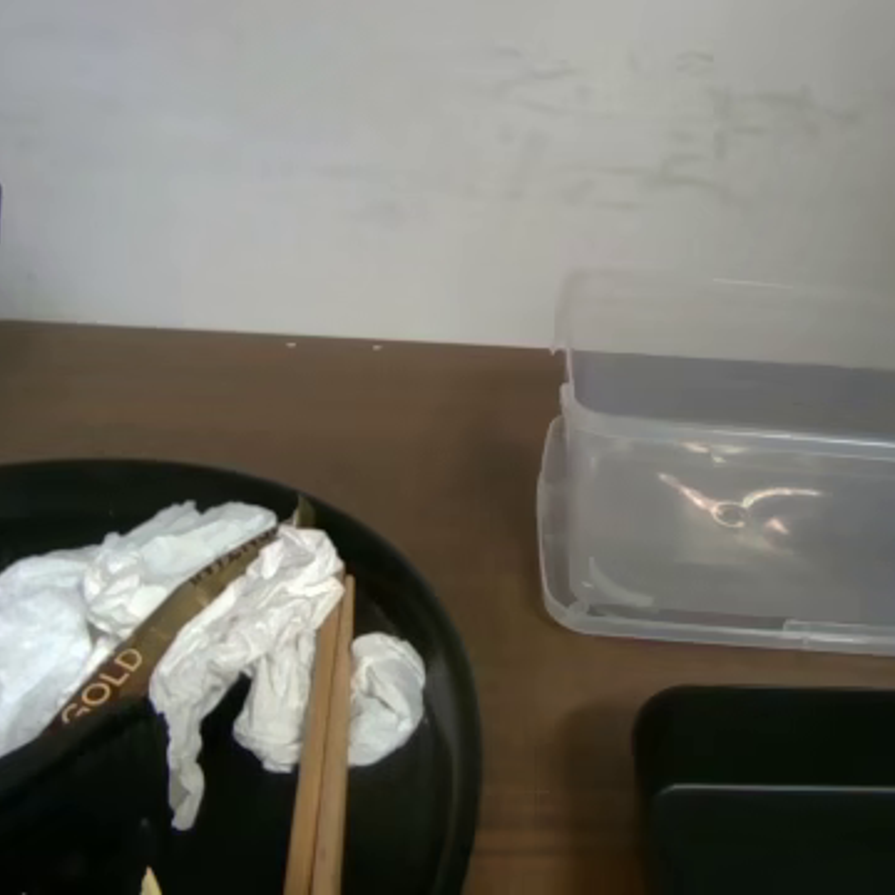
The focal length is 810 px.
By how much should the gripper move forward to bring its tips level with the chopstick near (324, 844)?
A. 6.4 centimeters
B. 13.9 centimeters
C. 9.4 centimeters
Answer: C.
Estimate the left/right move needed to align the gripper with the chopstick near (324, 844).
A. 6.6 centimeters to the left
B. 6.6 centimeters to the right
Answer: A.
